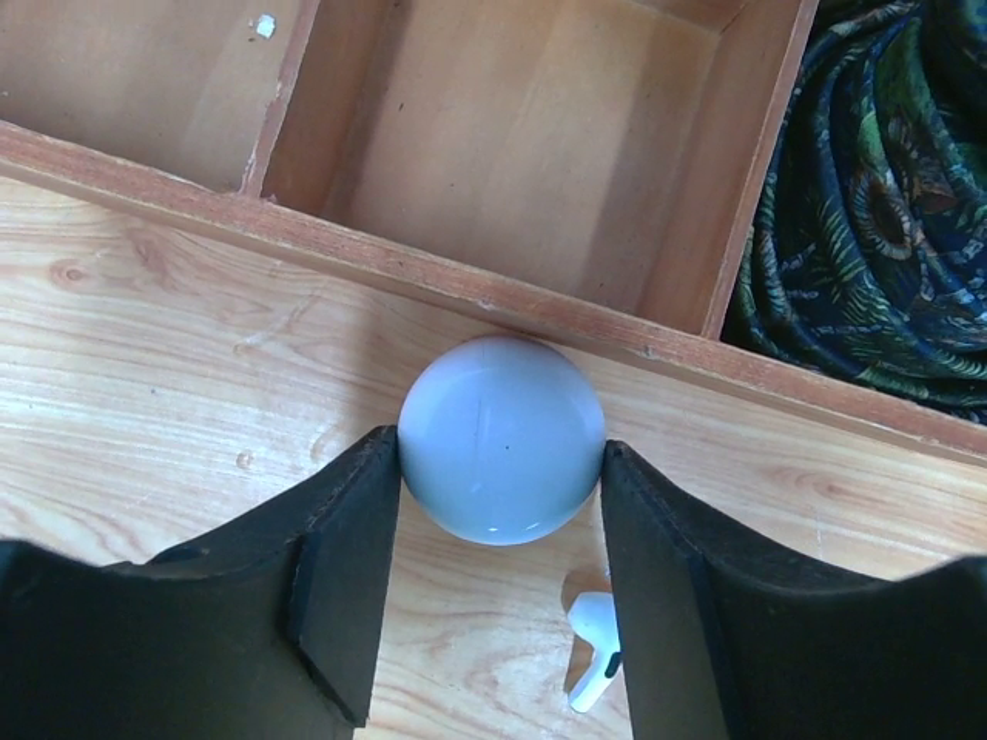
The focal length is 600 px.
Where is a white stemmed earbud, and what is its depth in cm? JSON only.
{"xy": [591, 615], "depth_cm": 15.2}
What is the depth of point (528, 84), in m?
0.149
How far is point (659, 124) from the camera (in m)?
0.153
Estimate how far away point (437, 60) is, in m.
0.147
